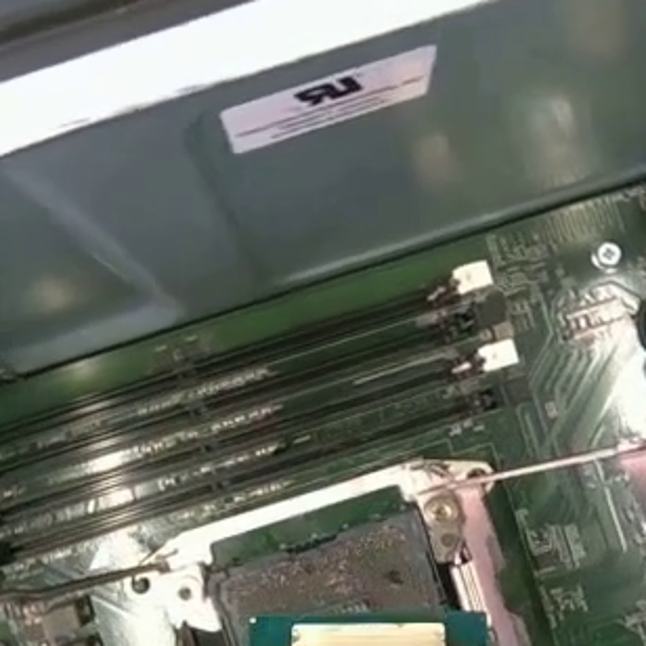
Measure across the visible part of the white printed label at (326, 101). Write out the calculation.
True size ≈ 3.0 cm
Opposite edges: (227, 133), (433, 67)
Apparent size = √((433 − 227)² + (133 − 67)²) = 216 px
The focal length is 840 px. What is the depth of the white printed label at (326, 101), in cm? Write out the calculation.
Distance from the camera = focal length × true size / apparent size = 840 × 3.0 / 216 = 11.7 cm
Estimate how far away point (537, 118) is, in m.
0.152
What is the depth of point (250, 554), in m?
0.222
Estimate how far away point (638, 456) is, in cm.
22.2
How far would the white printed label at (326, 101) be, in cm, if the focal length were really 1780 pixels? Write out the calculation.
Distance from the camera = focal length × true size / apparent size = 1780 × 3.0 / 216 = 24.7 cm
